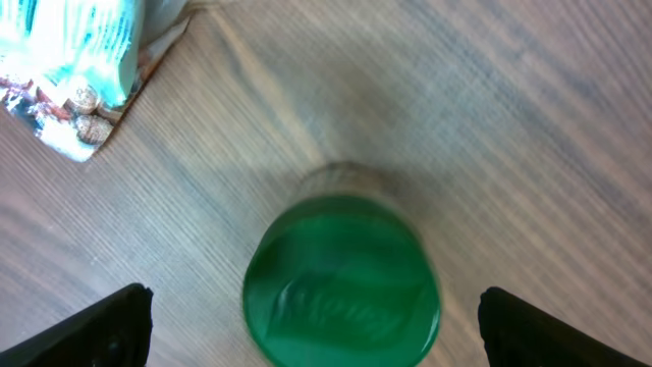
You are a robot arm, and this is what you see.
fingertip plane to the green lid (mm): 6
